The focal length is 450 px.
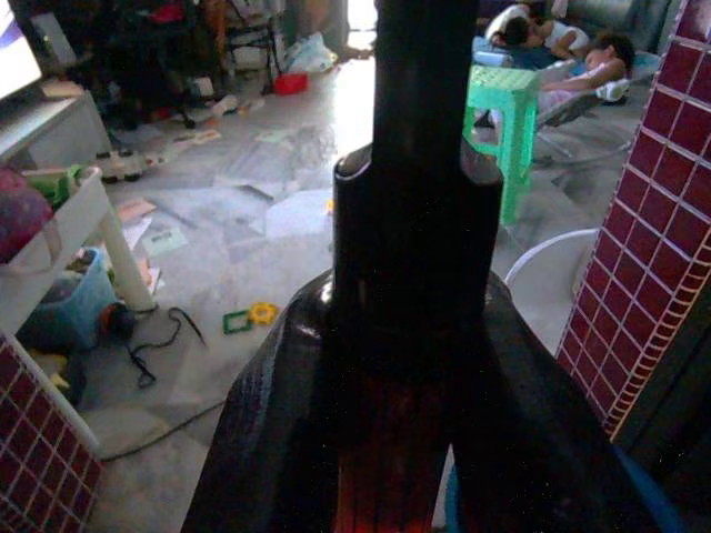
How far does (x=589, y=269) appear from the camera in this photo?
0.669 m

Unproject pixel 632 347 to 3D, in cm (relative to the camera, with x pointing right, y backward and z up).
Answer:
(36.5, -59.4, -10.8)

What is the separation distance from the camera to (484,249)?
0.065 metres

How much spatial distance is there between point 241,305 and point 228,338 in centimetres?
10.9

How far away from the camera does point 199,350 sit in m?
1.052

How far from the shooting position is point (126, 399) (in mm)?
954

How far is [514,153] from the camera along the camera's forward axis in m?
1.301

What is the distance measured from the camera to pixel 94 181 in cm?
96.9

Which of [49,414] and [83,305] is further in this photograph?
[83,305]

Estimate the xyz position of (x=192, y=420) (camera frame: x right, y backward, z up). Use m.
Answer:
(-0.334, -0.914, -0.313)

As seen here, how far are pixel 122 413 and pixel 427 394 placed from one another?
102.9 cm

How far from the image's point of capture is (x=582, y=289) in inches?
27.18

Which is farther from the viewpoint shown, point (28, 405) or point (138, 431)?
point (138, 431)

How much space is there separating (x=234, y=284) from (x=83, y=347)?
37.9cm

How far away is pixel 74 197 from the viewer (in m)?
0.899

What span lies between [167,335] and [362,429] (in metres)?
1.120

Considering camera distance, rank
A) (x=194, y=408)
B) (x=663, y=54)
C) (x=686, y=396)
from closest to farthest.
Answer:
(x=663, y=54) < (x=686, y=396) < (x=194, y=408)

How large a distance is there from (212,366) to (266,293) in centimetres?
25.3

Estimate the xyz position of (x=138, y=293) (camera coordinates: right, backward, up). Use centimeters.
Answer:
(-54.1, -111.3, -6.9)

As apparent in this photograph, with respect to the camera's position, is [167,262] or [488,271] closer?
[488,271]

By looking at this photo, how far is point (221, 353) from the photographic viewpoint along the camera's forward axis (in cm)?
104.2

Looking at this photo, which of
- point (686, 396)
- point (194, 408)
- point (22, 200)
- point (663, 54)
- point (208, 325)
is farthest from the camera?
point (208, 325)

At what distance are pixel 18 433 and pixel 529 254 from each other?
0.998 m
